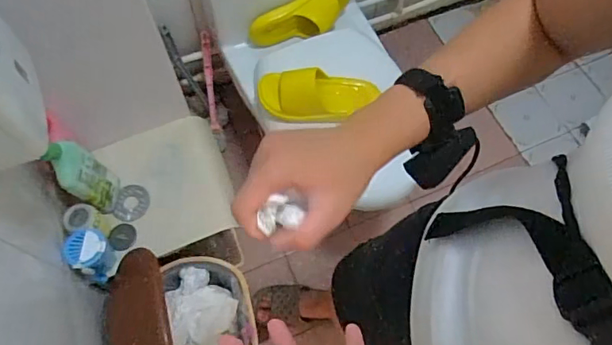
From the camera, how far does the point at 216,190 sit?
1.080 metres

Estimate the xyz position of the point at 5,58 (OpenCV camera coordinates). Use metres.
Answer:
(-0.343, -0.131, 0.540)

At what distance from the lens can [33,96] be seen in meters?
0.587

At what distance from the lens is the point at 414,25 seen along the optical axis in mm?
1648

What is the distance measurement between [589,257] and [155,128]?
37.16 inches

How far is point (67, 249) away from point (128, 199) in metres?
0.172

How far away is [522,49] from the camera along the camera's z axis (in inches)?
15.66

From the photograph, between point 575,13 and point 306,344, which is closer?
point 575,13

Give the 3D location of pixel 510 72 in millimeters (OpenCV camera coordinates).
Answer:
(177, -87, 408)

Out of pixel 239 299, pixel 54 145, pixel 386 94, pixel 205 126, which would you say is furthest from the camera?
pixel 205 126

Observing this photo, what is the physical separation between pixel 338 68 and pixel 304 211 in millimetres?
884

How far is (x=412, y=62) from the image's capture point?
1714 mm

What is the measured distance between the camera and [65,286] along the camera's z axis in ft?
3.116

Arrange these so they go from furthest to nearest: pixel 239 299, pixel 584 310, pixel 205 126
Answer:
pixel 205 126 > pixel 239 299 > pixel 584 310

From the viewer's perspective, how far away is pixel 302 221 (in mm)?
366

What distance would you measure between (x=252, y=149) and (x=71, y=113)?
0.590 meters

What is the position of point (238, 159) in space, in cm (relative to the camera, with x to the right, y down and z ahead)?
(-20.5, -4.3, 146.1)

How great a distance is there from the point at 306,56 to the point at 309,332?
2.227ft

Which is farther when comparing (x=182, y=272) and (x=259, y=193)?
(x=182, y=272)

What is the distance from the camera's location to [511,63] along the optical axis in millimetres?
403

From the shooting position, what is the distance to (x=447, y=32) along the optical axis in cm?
170.1

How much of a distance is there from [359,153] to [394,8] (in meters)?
1.243

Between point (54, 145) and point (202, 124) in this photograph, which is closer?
point (54, 145)
